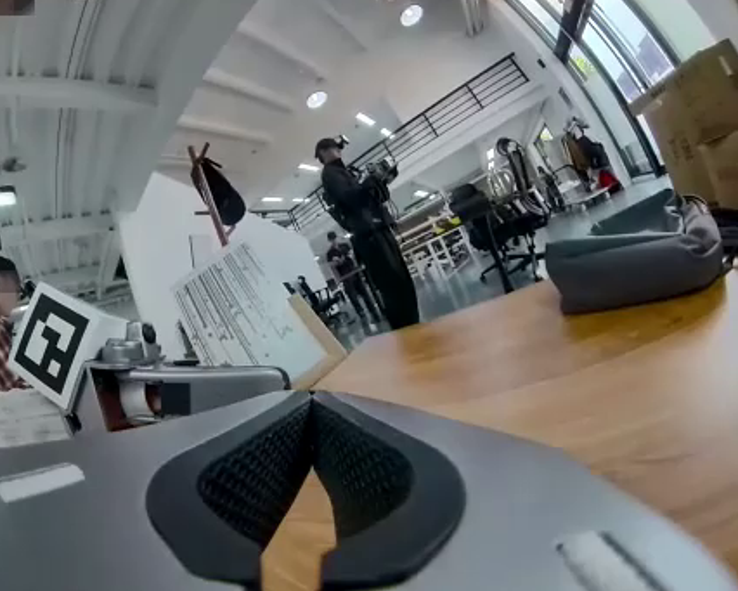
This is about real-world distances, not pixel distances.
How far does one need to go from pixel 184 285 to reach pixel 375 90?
21.576ft

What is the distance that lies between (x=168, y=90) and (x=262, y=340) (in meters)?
2.085

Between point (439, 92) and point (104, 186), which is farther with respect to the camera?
point (439, 92)

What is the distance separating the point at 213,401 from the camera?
0.436ft

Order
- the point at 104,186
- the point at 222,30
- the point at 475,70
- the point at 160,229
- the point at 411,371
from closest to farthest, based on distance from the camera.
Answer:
1. the point at 411,371
2. the point at 222,30
3. the point at 104,186
4. the point at 160,229
5. the point at 475,70

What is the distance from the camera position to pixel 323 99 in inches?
187.47

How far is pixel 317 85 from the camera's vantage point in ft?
15.072

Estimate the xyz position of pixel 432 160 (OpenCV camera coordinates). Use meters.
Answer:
(1.537, -3.015, 5.519)

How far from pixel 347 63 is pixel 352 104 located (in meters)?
0.960

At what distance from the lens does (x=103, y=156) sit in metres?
1.336

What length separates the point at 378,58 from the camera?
442.3 centimetres

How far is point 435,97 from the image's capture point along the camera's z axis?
16.258 ft

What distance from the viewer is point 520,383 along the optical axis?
14.03 inches

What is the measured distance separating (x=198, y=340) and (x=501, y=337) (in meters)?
0.531

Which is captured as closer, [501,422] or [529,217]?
[501,422]

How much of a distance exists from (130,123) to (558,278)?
2.624m

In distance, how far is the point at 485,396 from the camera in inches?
14.63

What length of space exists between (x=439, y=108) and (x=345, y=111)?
2157mm

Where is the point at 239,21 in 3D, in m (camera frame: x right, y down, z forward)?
(-0.662, -1.554, 0.881)

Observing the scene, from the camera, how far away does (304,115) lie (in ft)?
16.171

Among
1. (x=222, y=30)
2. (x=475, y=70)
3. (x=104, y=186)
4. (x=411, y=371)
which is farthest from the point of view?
(x=475, y=70)

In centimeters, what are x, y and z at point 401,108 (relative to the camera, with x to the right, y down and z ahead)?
(92.1, -432.0, 527.1)
